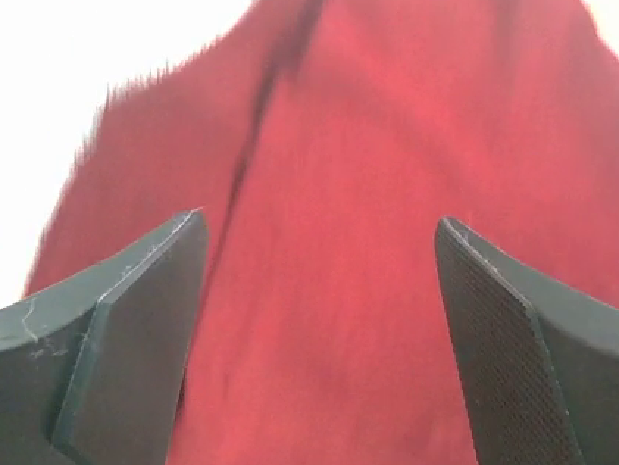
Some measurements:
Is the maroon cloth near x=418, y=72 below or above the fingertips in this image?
above
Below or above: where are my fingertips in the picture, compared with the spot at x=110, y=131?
below
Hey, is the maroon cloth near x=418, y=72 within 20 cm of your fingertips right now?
yes
